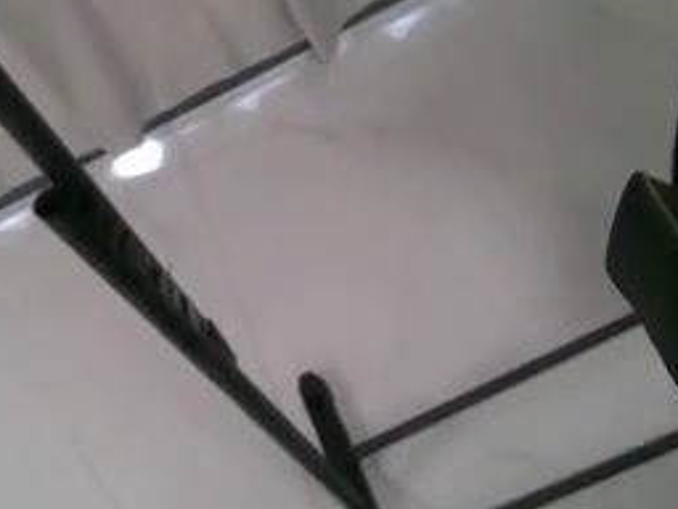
how far apart the spot at (485, 3) and the spot at (546, 43)
Use meters. -> 0.15
Compute the depth of the spot at (356, 226) in camera coordinates. Use meters. -> 1.38
Find the distance between the spot at (546, 43) and the camera. Use meters. -> 1.46
